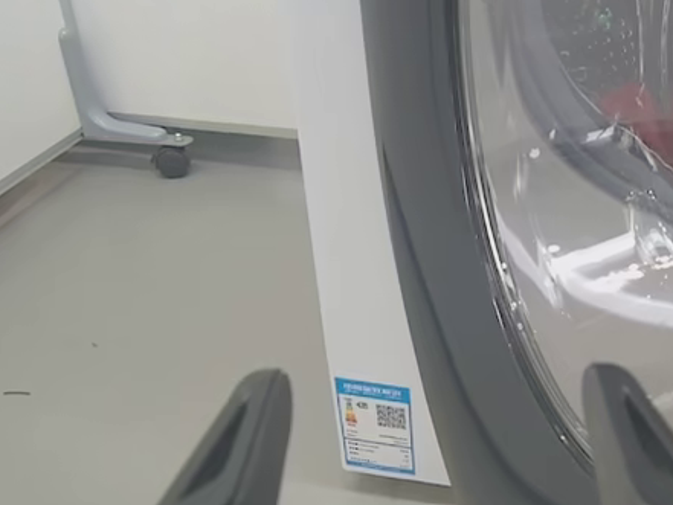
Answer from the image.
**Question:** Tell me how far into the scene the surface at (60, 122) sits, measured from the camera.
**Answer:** Approximately 1.173 m.

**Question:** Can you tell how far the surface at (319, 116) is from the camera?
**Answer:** Approximately 0.465 m.

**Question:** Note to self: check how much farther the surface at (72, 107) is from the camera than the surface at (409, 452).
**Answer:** Approximately 0.580 m.

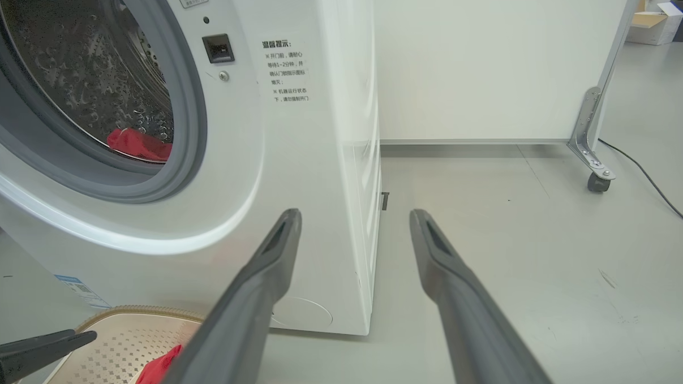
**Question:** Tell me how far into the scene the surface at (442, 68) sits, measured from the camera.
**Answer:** Approximately 0.706 m.

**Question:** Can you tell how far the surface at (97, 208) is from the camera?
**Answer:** Approximately 0.367 m.

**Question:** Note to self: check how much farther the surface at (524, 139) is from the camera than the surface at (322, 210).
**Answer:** Approximately 0.512 m.

